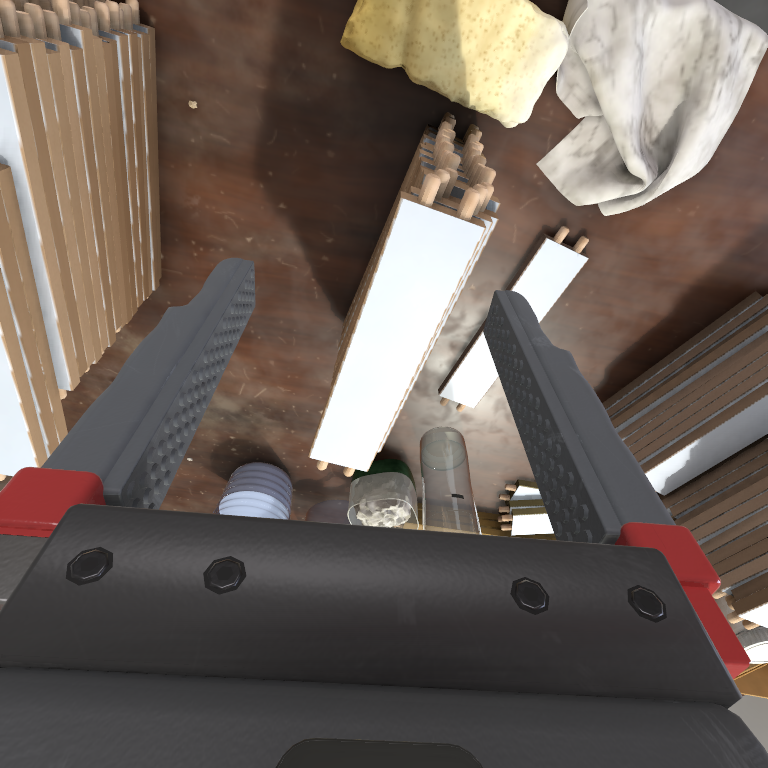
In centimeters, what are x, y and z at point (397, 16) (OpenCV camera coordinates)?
(0.9, -23.6, 30.7)

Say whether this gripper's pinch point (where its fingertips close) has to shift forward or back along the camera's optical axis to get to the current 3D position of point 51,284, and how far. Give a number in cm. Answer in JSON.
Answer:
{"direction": "forward", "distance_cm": 12.4}

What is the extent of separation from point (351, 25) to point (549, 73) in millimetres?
138

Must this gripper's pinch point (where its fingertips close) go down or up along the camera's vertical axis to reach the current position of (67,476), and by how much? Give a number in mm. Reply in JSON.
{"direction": "down", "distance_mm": 44}

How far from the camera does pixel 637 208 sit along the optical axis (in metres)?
0.42

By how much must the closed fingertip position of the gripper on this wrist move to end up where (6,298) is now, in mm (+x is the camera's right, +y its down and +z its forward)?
(-208, -18, 101)

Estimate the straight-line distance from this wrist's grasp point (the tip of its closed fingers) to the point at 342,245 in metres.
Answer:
0.30

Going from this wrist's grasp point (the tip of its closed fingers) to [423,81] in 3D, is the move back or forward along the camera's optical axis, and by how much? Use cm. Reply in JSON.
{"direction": "forward", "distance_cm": 16.4}

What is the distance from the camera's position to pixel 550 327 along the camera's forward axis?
50.3cm

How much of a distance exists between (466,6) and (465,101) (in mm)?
53

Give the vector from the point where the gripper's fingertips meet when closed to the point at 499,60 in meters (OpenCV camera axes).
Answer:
(0.081, -0.187, 0.155)

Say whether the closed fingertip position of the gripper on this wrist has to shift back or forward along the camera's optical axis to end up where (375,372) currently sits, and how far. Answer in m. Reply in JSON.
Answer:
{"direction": "forward", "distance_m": 0.146}

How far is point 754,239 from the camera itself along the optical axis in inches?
17.33

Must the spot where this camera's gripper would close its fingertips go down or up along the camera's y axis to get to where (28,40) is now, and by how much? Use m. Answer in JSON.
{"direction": "up", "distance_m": 0.140}

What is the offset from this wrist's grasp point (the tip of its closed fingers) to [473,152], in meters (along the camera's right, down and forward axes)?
(0.063, -0.123, 0.150)

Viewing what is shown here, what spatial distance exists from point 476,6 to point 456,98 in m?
0.05

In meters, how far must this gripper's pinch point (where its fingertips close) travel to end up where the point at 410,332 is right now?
0.13

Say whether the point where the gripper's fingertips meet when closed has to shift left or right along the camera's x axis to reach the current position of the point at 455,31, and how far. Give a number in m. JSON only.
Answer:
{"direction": "right", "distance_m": 0.050}

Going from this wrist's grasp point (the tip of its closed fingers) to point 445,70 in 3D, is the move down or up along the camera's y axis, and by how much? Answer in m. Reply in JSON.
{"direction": "up", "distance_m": 0.183}

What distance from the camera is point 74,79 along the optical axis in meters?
0.27
